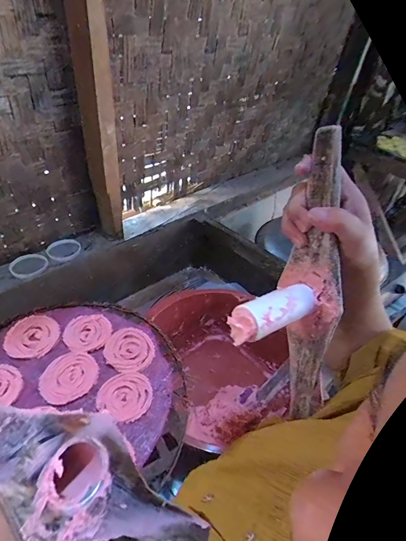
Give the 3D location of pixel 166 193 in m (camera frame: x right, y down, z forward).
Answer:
(-0.130, -0.272, 1.134)

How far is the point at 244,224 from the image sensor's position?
4.136ft

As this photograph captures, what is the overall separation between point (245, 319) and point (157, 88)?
0.824 meters

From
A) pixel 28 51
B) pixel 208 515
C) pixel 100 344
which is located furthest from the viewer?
pixel 28 51

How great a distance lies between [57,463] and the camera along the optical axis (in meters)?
0.191

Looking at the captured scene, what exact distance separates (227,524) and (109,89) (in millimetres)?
749

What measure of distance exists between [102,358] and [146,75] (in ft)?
2.342

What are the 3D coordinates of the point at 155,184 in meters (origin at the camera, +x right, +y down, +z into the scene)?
(-0.160, -0.290, 1.082)

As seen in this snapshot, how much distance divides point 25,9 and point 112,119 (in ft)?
0.747

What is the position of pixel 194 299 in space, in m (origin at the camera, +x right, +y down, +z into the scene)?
(-0.021, 0.069, 0.771)

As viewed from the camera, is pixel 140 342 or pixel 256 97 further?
pixel 256 97

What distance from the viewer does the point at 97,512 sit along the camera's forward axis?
203 mm

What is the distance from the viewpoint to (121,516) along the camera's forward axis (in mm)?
213

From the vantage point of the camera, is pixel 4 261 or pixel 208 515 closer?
pixel 208 515

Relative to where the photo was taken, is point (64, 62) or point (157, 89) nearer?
point (64, 62)

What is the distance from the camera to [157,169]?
104.8 cm

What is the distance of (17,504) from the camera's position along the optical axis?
175 millimetres

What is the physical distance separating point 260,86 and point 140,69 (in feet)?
1.547

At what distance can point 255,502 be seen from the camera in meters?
0.290

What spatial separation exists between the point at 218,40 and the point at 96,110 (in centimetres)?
43.4

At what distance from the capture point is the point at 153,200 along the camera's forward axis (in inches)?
43.77

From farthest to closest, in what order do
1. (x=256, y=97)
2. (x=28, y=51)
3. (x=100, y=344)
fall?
1. (x=256, y=97)
2. (x=28, y=51)
3. (x=100, y=344)

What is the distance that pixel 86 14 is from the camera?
0.580 meters
